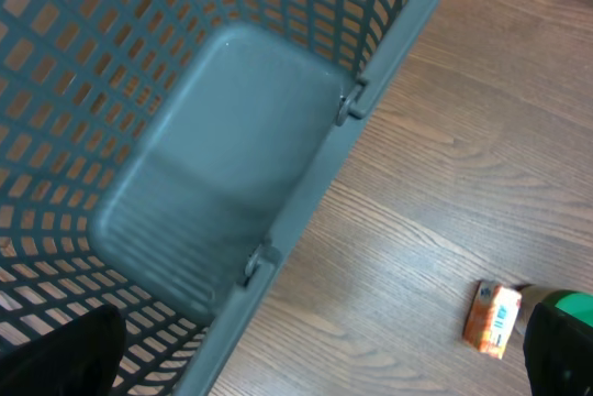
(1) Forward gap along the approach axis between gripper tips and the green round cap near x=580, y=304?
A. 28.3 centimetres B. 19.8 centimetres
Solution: B. 19.8 centimetres
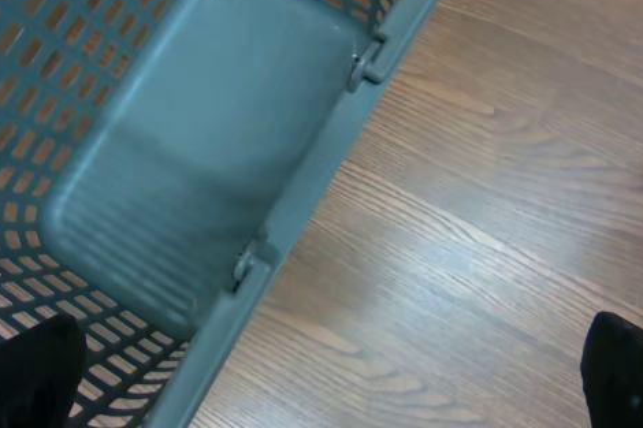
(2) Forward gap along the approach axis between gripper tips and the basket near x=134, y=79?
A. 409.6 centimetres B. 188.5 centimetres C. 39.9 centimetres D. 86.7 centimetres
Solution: C. 39.9 centimetres
